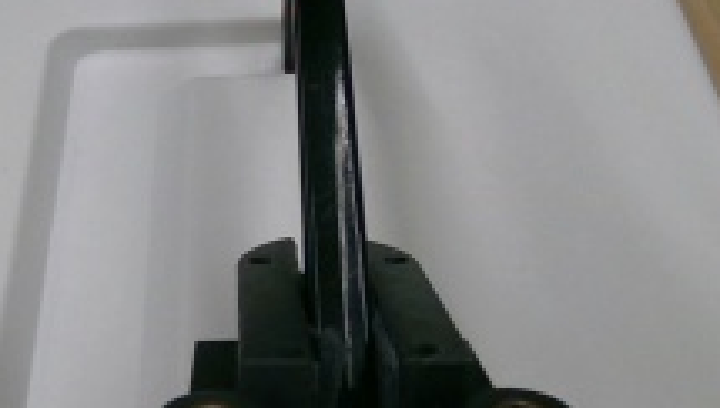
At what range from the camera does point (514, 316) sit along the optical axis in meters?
0.13

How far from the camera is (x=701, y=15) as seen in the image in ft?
1.59

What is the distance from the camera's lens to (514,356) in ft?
0.42

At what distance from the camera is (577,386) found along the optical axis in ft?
0.41

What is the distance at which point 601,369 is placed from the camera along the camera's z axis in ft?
0.42

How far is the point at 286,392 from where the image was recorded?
0.234ft
